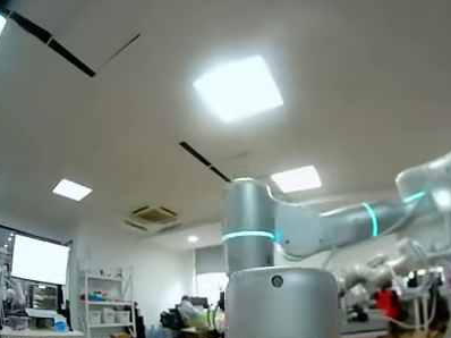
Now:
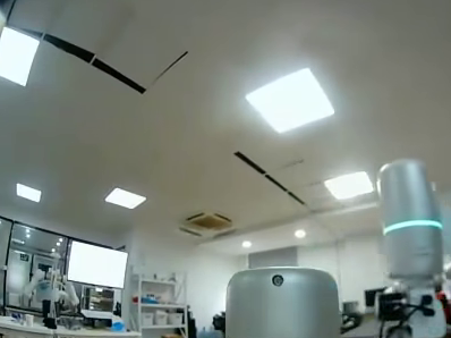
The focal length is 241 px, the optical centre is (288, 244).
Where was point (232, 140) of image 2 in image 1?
[178, 129]
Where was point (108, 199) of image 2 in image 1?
[55, 190]
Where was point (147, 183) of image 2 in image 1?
[92, 173]
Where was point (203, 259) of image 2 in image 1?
[149, 254]
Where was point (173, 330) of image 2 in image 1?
[122, 329]
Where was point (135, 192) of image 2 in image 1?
[82, 183]
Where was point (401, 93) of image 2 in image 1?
[356, 86]
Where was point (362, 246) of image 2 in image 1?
hidden
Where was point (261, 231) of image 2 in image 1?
[206, 226]
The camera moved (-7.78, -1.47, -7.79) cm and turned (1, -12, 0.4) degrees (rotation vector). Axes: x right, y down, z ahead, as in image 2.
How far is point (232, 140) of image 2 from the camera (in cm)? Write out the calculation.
Same point in image 1: (178, 129)
Lens distortion: too large to triangulate
Depth ≈ 234.5 cm
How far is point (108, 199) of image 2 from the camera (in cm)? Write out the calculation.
Same point in image 1: (55, 190)
Lens distortion: too large to triangulate
Depth ≈ 302.5 cm
